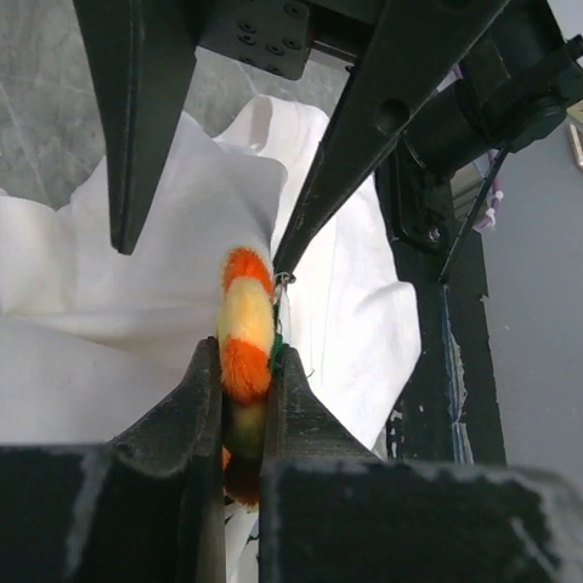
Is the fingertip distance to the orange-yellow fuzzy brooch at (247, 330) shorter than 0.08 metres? yes
